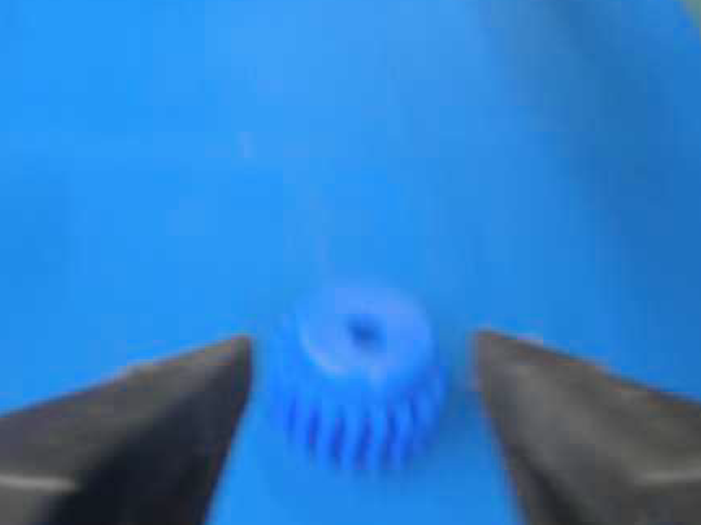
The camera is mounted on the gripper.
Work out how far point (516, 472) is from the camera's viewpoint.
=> Roughly 143 millimeters.
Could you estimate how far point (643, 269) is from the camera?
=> The depth is 480 millimeters.
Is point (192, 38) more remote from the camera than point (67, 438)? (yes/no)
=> Yes
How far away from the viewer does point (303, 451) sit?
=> Estimated at 381 millimeters.
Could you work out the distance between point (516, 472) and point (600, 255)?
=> Around 355 millimeters.
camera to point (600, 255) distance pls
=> The depth is 484 millimeters.
